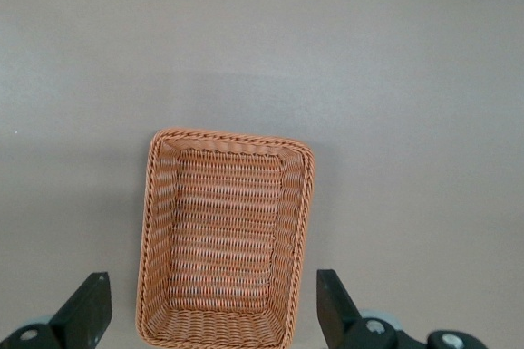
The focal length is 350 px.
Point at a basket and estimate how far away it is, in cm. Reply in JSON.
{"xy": [228, 198], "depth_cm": 57.1}
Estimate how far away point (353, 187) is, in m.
0.573
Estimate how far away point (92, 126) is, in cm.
56.5
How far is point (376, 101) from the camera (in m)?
0.562
